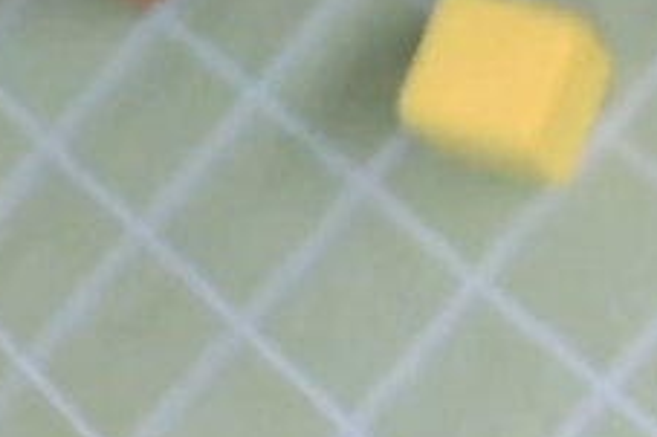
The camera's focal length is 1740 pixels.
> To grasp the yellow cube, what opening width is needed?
4.9 cm.
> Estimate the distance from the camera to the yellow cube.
41.5 cm.
